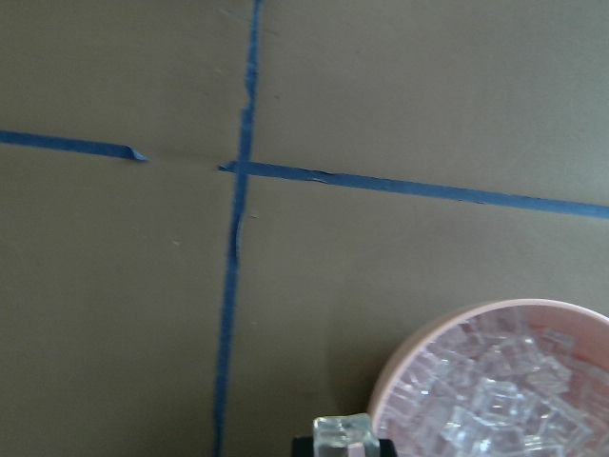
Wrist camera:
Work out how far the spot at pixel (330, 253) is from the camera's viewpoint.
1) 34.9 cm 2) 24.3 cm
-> 1
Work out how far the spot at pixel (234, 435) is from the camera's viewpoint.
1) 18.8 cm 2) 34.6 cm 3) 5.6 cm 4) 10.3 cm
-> 2
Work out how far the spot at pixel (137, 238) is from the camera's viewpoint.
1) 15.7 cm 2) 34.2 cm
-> 2
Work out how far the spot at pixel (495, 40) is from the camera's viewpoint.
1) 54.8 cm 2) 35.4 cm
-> 2
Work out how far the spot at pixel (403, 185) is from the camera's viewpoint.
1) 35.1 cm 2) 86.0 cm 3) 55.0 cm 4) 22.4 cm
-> 1
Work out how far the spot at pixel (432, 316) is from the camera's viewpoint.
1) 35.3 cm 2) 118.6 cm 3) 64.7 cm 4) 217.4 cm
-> 1
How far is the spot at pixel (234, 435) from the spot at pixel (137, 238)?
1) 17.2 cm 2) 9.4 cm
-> 1
